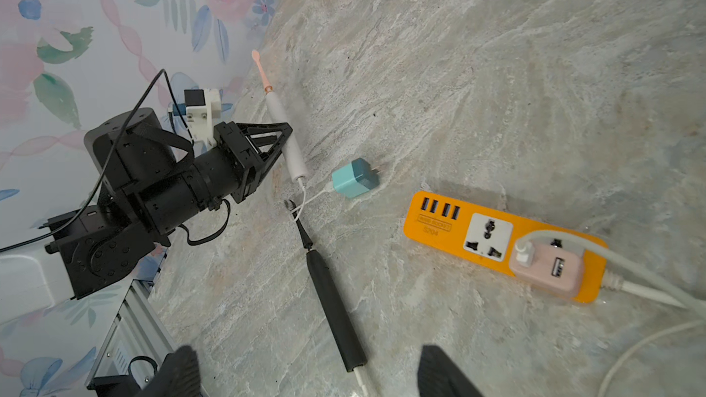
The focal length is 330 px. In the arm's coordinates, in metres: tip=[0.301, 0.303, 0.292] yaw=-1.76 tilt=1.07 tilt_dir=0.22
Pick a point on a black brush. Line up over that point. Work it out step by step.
Black brush: at (331, 302)
Where the gripper would land: (496, 358)
Gap right in the image ≈ -0.159 m
Gap up in the image ≈ 0.052 m
Image right, in the arm's axes = (cos(yaw), sin(yaw)) = (cos(-1.76), sin(-1.76)) = (-0.188, -0.982)
Image up, in the arm's axes = (-sin(yaw), cos(yaw)) = (0.982, -0.188)
Move = gap right × image right + gap up × image up = -0.159 × (-0.188, -0.982) + 0.052 × (0.982, -0.188) = (0.081, 0.146) m
Goal = tip + move = (0.301, 0.303) + (0.081, 0.146) = (0.382, 0.449) m
Distance to move = √(0.081² + 0.146²) = 0.167 m
Lined up before moving (within 0.02 m)? 0.167 ≥ 0.02, so no
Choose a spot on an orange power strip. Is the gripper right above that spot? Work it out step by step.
Orange power strip: at (446, 224)
Where the gripper would land: (496, 358)
Gap right in the image ≈ -0.015 m
Gap up in the image ≈ 0.108 m
Image right, in the arm's axes = (cos(yaw), sin(yaw)) = (cos(-1.76), sin(-1.76)) = (-0.188, -0.982)
Image up, in the arm's axes = (-sin(yaw), cos(yaw)) = (0.982, -0.188)
Move = gap right × image right + gap up × image up = -0.015 × (-0.188, -0.982) + 0.108 × (0.982, -0.188) = (0.109, -0.006) m
Goal = tip + move = (0.301, 0.303) + (0.109, -0.006) = (0.410, 0.297) m
Distance to move = √(0.109² + (-0.006)²) = 0.109 m
Lined up (within 0.02 m)? 0.109 ≥ 0.02, so no
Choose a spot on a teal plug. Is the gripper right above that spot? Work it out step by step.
Teal plug: at (354, 178)
Where the gripper would land: (496, 358)
Gap right in the image ≈ -0.107 m
Gap up in the image ≈ 0.176 m
Image right, in the arm's axes = (cos(yaw), sin(yaw)) = (cos(-1.76), sin(-1.76)) = (-0.188, -0.982)
Image up, in the arm's axes = (-sin(yaw), cos(yaw)) = (0.982, -0.188)
Move = gap right × image right + gap up × image up = -0.107 × (-0.188, -0.982) + 0.176 × (0.982, -0.188) = (0.193, 0.072) m
Goal = tip + move = (0.301, 0.303) + (0.193, 0.072) = (0.494, 0.375) m
Distance to move = √(0.193² + 0.072²) = 0.206 m
Lined up (within 0.02 m)? 0.206 ≥ 0.02, so no
